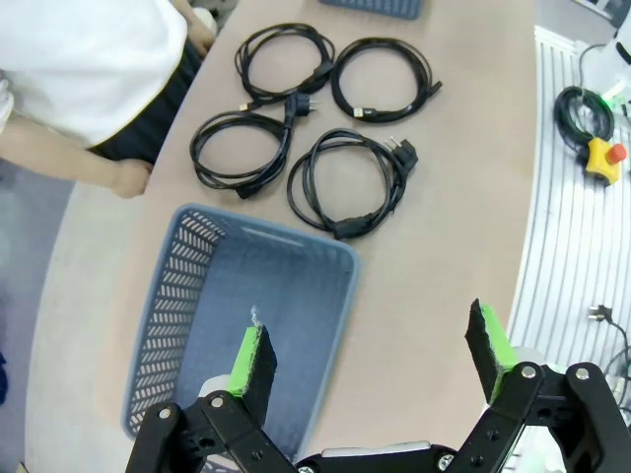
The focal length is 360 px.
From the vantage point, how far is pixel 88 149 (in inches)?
22.23

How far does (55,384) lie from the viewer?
1.433m

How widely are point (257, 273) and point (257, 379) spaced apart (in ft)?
1.292

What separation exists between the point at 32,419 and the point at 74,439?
0.391 m

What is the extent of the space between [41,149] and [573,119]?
3.440ft

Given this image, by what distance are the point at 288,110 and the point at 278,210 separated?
0.151 meters

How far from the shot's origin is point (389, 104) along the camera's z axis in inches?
20.97

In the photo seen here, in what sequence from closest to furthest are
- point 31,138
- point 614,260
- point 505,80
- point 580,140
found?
point 31,138 → point 505,80 → point 614,260 → point 580,140

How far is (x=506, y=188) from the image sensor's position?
19.28 inches

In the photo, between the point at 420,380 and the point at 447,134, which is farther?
the point at 447,134

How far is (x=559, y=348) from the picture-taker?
0.566 metres

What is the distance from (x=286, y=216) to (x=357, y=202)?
104 mm

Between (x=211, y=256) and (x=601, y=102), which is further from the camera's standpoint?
(x=601, y=102)

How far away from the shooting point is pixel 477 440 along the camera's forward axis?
0.222 feet

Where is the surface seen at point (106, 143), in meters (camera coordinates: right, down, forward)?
(-0.397, -0.187, 0.579)

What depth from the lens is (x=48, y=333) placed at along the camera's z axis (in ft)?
4.887

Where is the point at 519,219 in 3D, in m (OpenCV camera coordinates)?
(0.304, -0.035, 0.479)

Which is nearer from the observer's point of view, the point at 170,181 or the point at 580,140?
the point at 170,181

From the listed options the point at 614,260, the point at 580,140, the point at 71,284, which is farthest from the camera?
the point at 71,284

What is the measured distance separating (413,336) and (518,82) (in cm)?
47.3

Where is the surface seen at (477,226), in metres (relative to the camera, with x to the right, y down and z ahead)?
(0.233, -0.023, 0.484)

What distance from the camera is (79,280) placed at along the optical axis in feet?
4.975

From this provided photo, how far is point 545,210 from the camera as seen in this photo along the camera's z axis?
61.5cm
